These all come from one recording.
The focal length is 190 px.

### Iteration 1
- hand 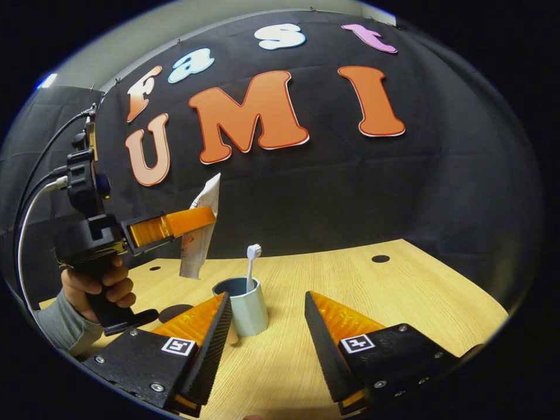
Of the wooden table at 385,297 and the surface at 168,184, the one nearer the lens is the wooden table at 385,297.
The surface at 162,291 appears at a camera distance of seventeen inches.
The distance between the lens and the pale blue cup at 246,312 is ten inches.

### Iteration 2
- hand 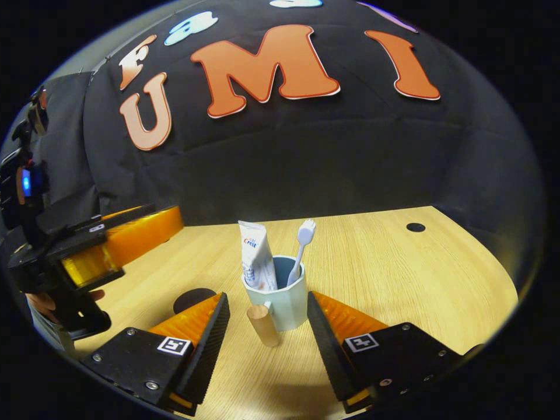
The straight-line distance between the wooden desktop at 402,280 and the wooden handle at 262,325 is eleven inches.

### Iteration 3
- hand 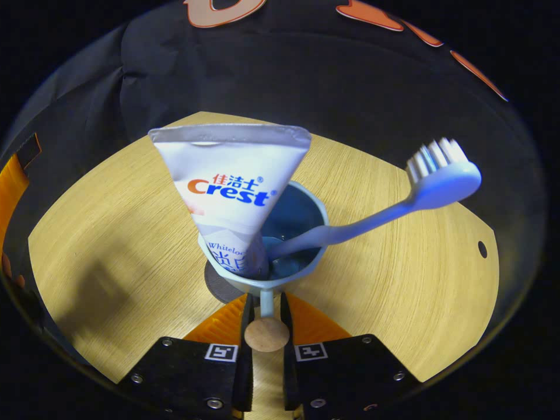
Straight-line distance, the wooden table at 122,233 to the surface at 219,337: twelve inches.
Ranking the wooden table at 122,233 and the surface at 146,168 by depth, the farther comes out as the surface at 146,168.
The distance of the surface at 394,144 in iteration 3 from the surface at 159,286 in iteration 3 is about twenty-two inches.
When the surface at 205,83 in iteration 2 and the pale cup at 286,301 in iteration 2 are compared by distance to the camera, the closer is the pale cup at 286,301 in iteration 2.
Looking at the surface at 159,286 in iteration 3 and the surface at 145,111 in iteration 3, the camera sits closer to the surface at 159,286 in iteration 3.
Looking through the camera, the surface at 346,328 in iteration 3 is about seven inches away.
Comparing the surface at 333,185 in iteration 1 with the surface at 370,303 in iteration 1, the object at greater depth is the surface at 333,185 in iteration 1.
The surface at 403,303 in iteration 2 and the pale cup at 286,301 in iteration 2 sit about eight inches from each other.
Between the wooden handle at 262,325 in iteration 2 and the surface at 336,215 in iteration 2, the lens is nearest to the wooden handle at 262,325 in iteration 2.
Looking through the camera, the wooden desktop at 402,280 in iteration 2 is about eleven inches away.
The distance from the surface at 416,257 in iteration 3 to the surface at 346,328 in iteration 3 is seven inches.
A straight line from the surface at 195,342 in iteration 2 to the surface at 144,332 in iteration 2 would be one inch long.
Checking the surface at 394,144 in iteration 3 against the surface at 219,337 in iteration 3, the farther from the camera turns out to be the surface at 394,144 in iteration 3.
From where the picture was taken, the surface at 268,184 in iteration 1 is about twenty-four inches away.
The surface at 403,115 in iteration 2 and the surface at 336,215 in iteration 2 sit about seventeen inches from each other.
